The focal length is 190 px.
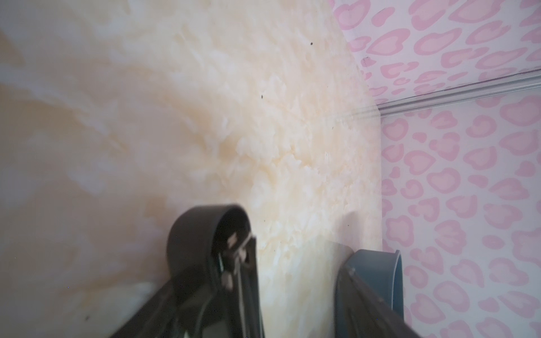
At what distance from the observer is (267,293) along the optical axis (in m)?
0.148

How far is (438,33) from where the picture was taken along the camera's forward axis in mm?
369

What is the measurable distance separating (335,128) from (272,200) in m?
0.178

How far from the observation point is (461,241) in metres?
0.524

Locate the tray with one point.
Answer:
(396, 278)

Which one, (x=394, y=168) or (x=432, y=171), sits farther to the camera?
(x=394, y=168)

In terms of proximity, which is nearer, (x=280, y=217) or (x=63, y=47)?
(x=63, y=47)

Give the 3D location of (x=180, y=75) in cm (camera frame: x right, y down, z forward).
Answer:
(-4.3, -4.6, 9.9)

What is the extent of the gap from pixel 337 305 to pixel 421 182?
53.0 cm

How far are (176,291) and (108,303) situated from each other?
2.6 cm

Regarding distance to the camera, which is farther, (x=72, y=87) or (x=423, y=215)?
(x=423, y=215)

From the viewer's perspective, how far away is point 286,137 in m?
0.176

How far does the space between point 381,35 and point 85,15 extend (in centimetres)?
47.1

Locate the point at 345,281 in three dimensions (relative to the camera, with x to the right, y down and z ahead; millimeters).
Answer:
(37, 48, 85)

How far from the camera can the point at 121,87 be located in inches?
3.10

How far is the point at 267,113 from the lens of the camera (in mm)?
156

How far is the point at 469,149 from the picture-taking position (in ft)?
1.741

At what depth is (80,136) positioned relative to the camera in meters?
0.069
